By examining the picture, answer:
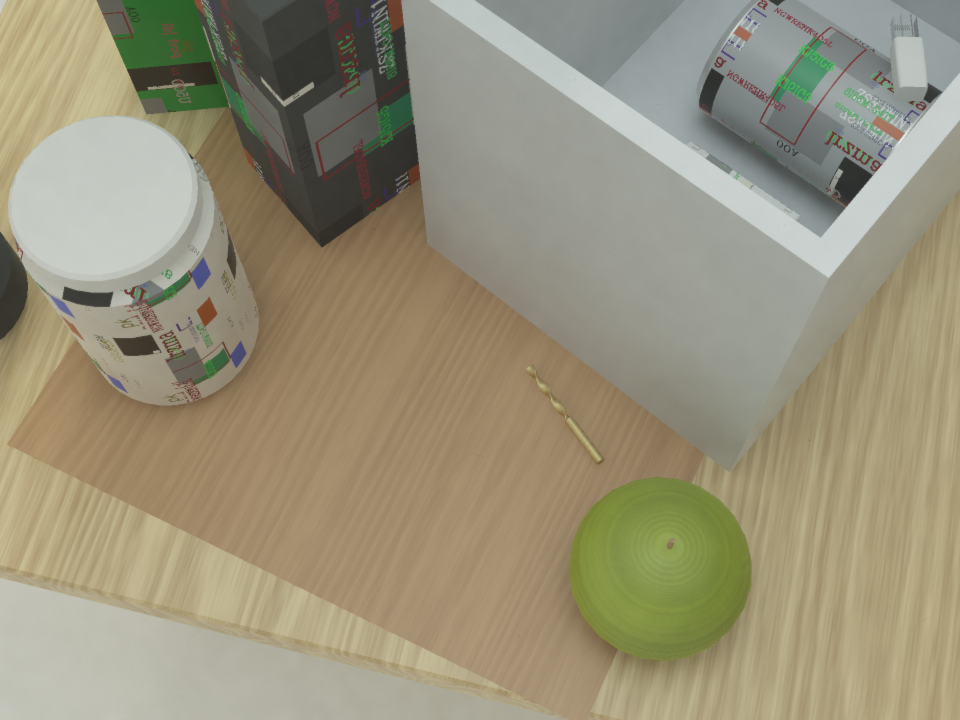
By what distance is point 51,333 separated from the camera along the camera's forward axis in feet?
2.319

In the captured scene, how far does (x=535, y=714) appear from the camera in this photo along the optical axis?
4.098ft

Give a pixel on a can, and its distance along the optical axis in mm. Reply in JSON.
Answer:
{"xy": [808, 95], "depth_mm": 674}

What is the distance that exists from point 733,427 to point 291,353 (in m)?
0.231

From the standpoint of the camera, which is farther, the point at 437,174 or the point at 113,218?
the point at 437,174

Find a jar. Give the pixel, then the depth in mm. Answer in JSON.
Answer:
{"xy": [135, 258], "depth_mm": 561}

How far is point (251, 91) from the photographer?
0.632 meters

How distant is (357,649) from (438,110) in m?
0.255

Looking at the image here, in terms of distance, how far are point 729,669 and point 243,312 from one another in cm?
29.0

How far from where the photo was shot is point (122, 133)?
0.584 metres

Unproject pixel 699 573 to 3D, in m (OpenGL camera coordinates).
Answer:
(0.094, -0.091, -0.578)

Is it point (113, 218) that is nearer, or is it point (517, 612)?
point (113, 218)

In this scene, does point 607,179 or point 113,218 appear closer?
point 607,179

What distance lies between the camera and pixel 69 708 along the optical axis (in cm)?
125.7

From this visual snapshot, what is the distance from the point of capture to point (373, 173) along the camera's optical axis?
699 mm

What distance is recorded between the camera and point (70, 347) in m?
0.703

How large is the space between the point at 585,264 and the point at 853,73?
0.184 metres

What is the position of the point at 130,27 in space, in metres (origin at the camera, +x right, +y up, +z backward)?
(-0.178, 0.169, -0.685)

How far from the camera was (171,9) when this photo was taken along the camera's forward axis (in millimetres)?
675
